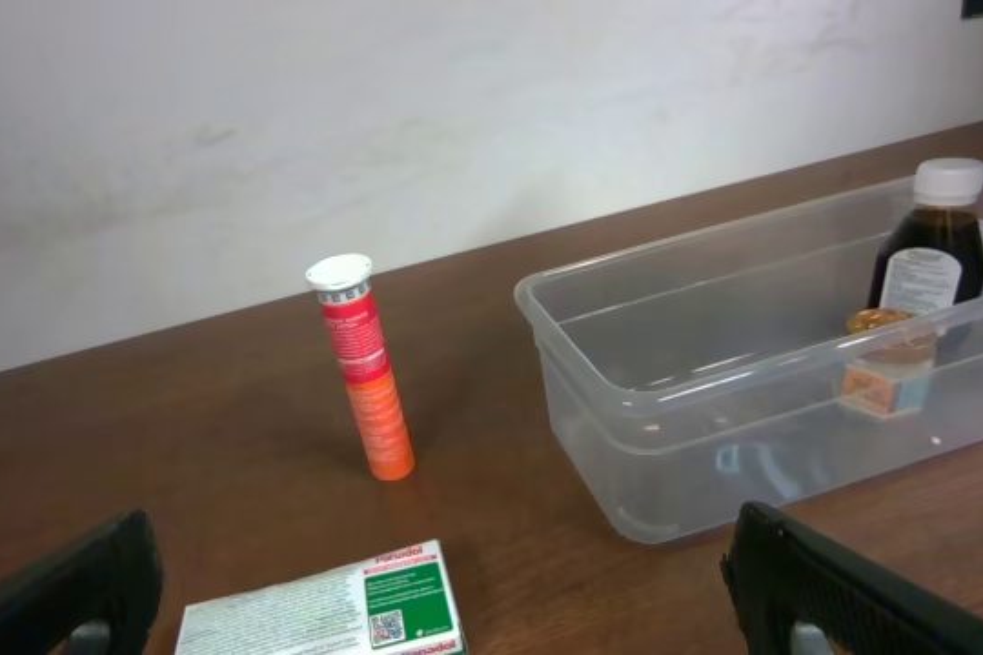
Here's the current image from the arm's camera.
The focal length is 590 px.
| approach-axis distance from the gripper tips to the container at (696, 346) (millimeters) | 271 |
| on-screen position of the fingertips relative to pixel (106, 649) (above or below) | above |
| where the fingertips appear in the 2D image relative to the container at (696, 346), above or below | below |
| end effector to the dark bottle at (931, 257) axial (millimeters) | 261 |
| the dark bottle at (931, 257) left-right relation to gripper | right |
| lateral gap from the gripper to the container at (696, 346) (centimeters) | right 16 |
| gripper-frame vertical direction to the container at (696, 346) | down |
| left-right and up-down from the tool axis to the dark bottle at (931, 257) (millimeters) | right 286, down 43 |
